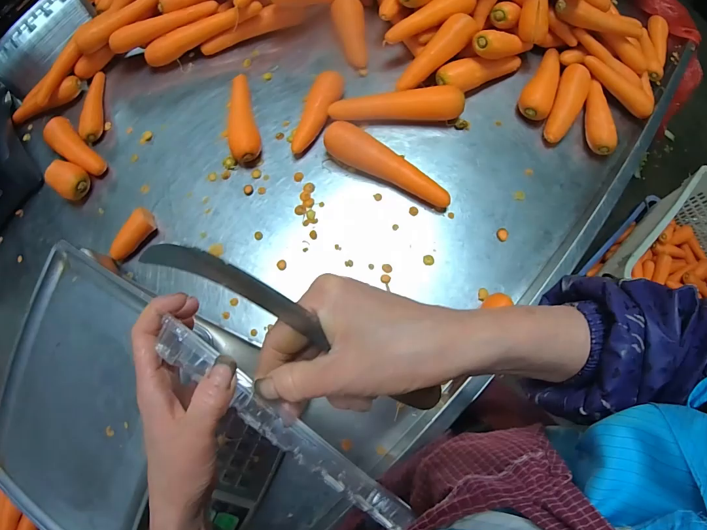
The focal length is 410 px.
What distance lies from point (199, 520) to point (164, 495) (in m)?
0.038

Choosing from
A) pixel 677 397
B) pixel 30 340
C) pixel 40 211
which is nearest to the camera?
pixel 677 397

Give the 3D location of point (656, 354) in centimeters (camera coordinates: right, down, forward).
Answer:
(17.8, 4.8, 18.4)

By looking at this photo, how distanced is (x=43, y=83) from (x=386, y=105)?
55.8 centimetres

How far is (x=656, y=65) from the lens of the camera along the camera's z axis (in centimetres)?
55.3

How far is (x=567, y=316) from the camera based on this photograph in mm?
200

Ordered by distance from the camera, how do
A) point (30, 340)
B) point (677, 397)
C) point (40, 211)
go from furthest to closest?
point (40, 211) > point (30, 340) > point (677, 397)

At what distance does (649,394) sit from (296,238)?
412 mm

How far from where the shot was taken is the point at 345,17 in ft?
1.820

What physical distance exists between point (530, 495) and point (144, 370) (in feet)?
0.757

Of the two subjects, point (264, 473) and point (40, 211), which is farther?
point (40, 211)

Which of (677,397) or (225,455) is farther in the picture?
(225,455)

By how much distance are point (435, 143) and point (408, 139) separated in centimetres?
3.8

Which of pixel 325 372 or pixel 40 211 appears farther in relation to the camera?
pixel 40 211

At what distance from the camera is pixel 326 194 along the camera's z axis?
0.511 m

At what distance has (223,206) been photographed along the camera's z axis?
0.508 meters

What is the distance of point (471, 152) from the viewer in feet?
1.748

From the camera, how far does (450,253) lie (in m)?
0.497

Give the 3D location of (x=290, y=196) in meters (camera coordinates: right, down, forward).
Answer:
(-0.079, -0.088, 0.507)

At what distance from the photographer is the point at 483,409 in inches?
17.10

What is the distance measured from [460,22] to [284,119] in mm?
292

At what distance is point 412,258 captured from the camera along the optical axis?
0.496m

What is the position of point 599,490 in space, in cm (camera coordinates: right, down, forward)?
(12.3, 10.8, 14.9)
